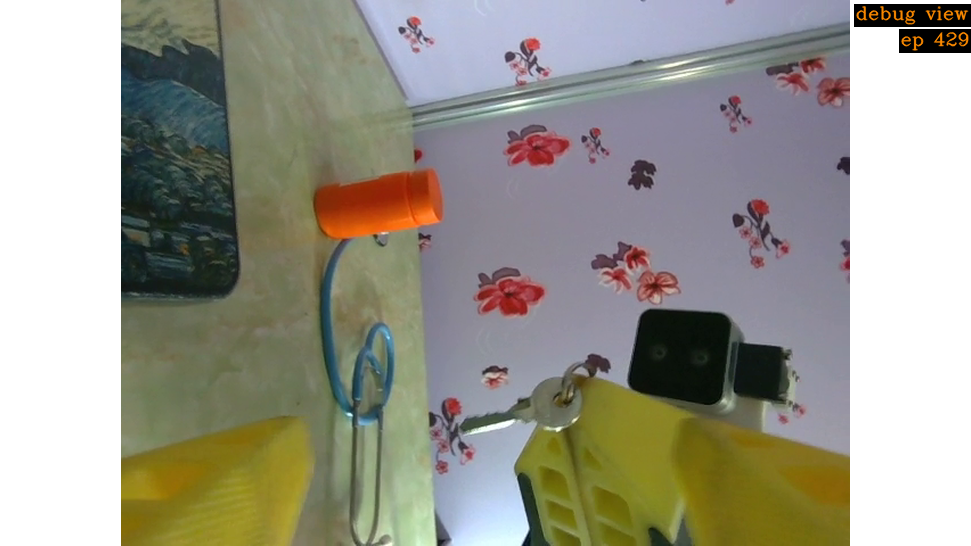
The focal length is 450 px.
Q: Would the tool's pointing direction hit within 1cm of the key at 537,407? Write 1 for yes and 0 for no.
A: 0
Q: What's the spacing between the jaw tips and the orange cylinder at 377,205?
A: 33.0cm.
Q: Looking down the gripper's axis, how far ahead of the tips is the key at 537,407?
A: 1.9cm.
